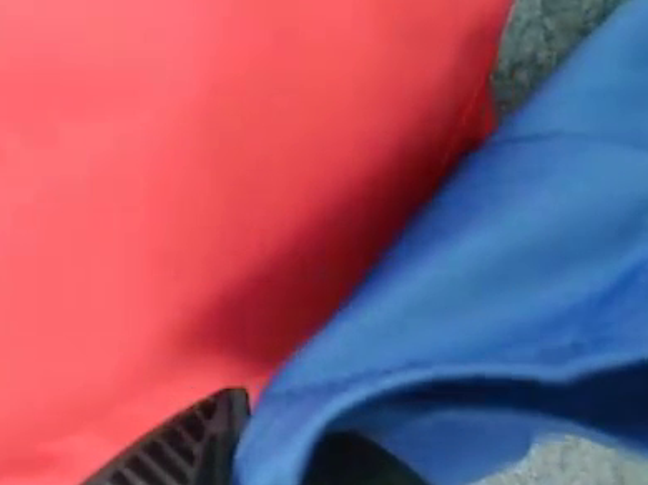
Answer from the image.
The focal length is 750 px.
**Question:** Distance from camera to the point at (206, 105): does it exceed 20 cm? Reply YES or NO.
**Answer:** NO

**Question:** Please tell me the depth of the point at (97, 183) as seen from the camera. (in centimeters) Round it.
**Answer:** It's roughly 12 cm from the lens.

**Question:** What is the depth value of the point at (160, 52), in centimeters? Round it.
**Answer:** 12 cm from the camera.

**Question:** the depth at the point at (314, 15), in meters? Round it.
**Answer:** 0.13 m or so.

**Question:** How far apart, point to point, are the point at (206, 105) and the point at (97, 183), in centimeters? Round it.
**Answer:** approx 2 cm

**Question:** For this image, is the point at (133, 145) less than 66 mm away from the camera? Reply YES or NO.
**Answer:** NO

